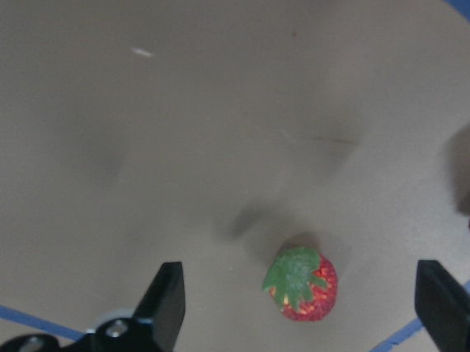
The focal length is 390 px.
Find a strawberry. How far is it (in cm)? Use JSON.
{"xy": [301, 278], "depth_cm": 15.9}
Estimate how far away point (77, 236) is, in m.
0.169
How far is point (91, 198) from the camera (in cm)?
15.8
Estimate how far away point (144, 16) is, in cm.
12.1
